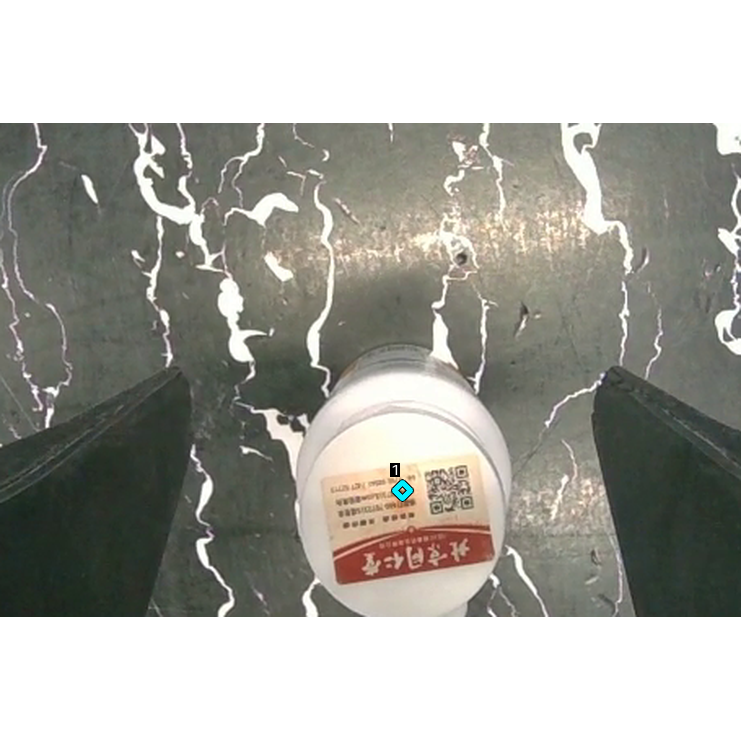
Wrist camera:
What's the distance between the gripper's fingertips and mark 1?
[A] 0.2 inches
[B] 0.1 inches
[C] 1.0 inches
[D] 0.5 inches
C
